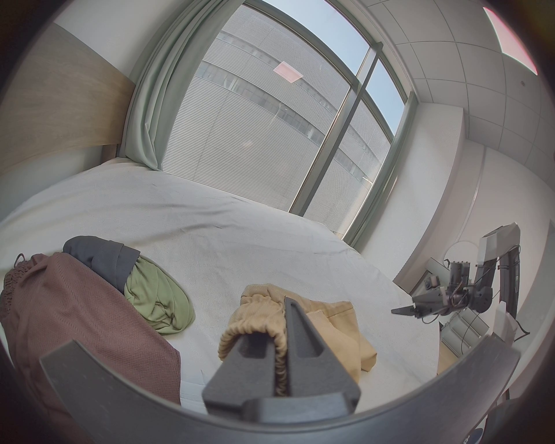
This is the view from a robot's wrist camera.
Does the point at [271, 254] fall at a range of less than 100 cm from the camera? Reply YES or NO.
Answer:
YES.
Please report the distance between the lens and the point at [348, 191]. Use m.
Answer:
About 1.770 m from the camera.
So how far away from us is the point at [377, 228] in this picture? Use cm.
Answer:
185.1 cm, roughly.
